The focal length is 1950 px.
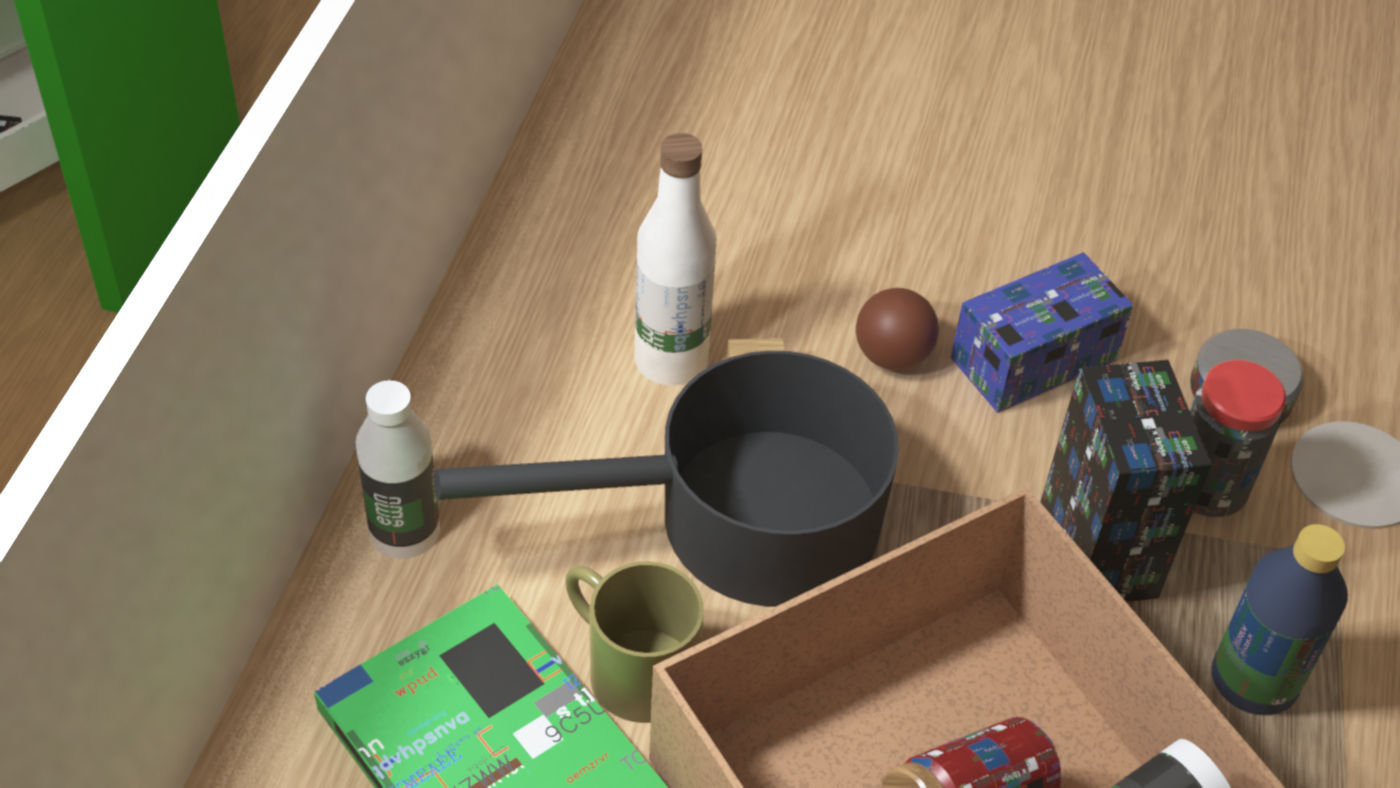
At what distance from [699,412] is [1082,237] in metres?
0.422

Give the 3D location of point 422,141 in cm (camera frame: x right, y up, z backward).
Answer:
(-21.2, 19.3, -149.1)

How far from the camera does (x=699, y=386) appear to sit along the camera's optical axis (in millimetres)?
1454

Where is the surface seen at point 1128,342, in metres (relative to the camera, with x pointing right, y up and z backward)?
(0.355, 0.043, -1.615)

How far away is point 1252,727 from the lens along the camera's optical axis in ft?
4.538

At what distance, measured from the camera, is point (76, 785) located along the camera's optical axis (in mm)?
1145

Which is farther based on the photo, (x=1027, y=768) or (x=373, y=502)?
(x=373, y=502)

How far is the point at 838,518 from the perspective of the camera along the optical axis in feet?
4.858

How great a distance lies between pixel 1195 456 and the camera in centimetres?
132.9

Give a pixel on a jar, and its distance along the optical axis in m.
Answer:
(1235, 431), 1.422 m

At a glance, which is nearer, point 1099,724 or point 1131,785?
point 1131,785

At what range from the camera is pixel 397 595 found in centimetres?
142.4

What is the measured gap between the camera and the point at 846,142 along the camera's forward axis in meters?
1.757

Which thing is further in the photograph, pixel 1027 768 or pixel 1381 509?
pixel 1381 509

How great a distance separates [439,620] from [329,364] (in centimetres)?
20.0

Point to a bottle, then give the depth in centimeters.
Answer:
(675, 270), 146.2 centimeters

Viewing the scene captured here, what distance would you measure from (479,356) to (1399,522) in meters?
0.732

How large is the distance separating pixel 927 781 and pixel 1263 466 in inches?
18.85

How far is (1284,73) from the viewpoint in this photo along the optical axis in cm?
184.4
